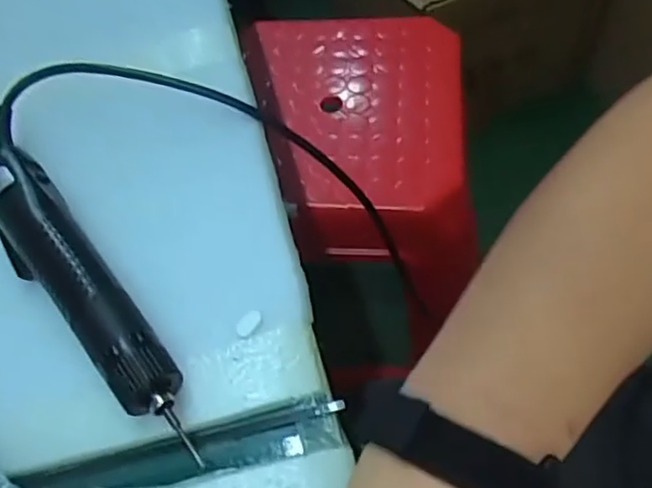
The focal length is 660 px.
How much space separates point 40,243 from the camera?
0.382 m

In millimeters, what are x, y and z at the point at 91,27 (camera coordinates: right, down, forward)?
(-192, -178, 540)

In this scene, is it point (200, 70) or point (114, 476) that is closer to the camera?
point (114, 476)

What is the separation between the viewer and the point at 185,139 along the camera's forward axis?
446 mm

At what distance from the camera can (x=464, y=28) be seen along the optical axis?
1.124m

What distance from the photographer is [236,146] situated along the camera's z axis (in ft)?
1.458

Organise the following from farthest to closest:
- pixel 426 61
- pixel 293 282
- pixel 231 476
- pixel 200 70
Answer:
pixel 426 61, pixel 200 70, pixel 293 282, pixel 231 476

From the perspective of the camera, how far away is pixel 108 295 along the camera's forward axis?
359 millimetres

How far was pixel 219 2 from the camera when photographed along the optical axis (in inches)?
20.24

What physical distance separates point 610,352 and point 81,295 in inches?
10.49

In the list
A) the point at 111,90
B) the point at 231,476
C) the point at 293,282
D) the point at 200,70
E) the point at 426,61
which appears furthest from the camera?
the point at 426,61

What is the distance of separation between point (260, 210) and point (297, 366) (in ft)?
0.375

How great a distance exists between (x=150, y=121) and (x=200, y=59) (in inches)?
3.81

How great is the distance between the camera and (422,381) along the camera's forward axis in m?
0.257

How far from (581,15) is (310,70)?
58.9cm

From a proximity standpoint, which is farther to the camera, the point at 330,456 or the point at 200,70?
the point at 200,70

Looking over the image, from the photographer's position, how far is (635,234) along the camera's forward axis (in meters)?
0.302

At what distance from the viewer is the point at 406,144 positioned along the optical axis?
739 millimetres

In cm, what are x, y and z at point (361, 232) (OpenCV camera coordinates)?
(3.8, -1.2, 70.7)

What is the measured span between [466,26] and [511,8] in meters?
0.101

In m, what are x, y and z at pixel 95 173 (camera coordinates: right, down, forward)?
(-0.154, -0.047, 0.438)

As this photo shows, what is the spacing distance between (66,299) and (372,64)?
588 millimetres
